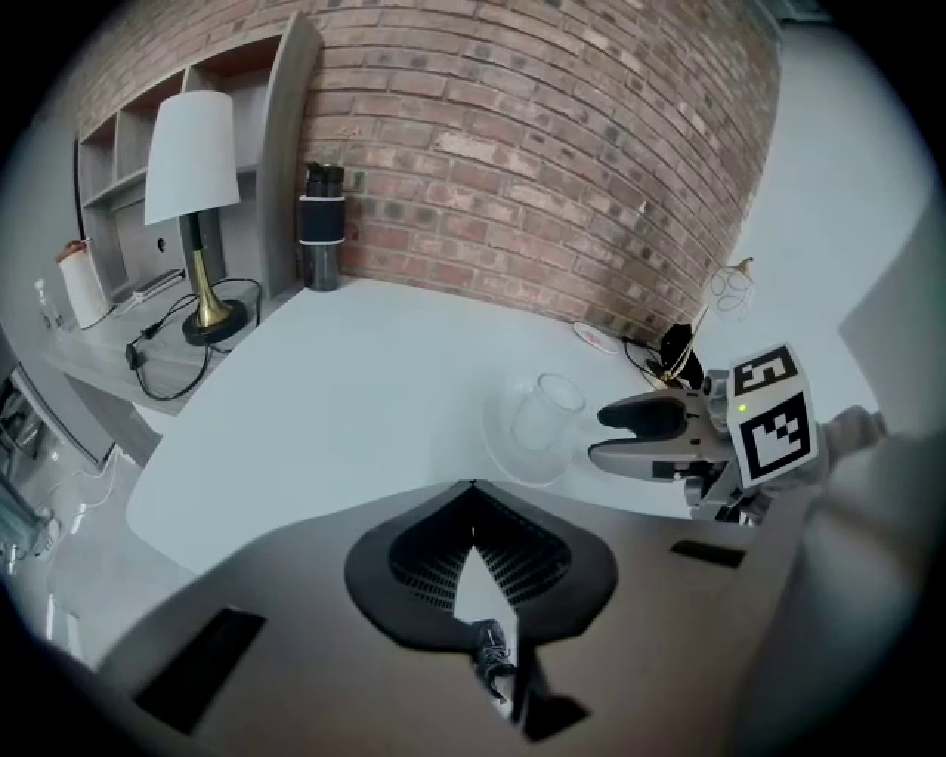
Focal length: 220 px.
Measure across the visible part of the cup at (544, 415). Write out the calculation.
Physical size ≈ 9.3 cm
Edge pixels: (522, 447), (570, 380)
Apparent size = √((570 - 522)² + (447 - 380)²) = 82 px
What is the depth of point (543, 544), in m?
0.06
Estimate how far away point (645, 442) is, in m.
0.16
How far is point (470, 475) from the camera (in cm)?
20.8
